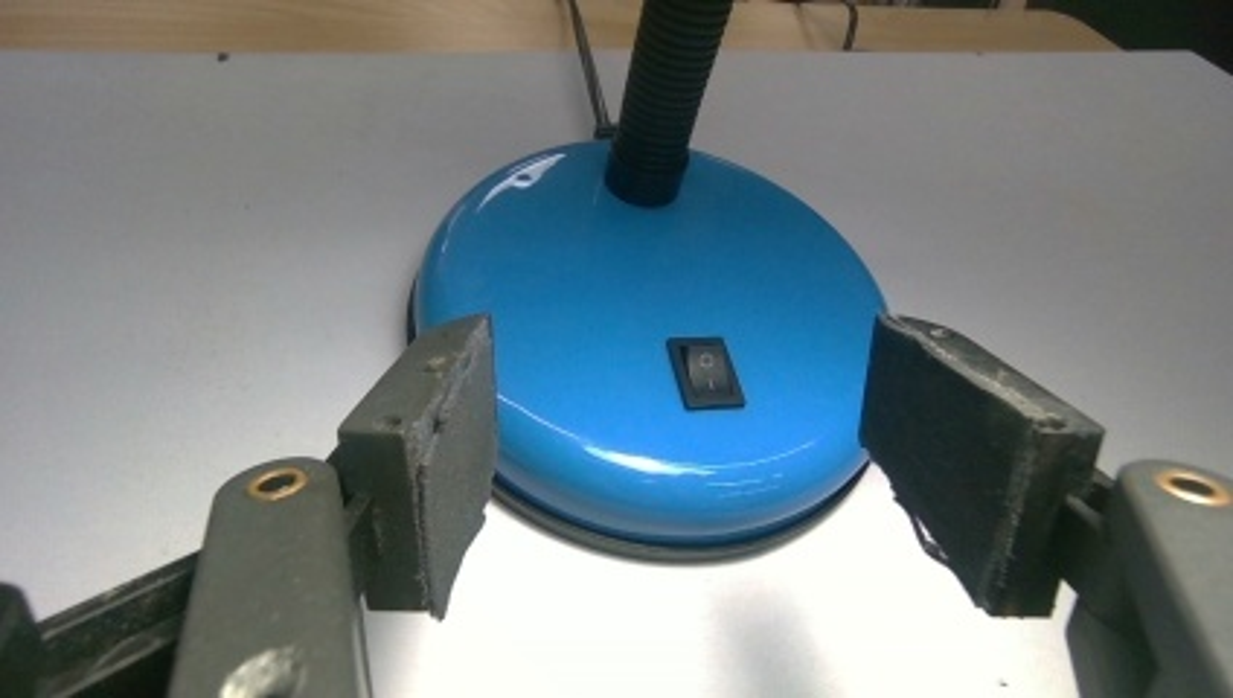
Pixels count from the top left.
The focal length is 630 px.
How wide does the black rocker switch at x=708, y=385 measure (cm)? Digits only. 1.4
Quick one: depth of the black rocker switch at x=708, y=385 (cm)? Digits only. 15.1
